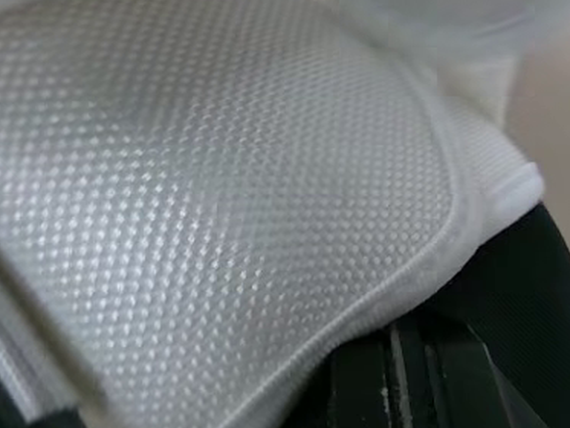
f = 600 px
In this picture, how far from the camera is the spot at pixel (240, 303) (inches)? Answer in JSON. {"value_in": 2.8}
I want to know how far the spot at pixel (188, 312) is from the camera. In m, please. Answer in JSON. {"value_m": 0.070}
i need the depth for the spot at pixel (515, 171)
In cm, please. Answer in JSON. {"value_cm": 10.2}
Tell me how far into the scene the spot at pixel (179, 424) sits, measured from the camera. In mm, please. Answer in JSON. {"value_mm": 68}
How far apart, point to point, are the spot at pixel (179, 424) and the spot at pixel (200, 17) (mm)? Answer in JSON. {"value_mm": 51}
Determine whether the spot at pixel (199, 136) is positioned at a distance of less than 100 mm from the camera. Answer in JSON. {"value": true}
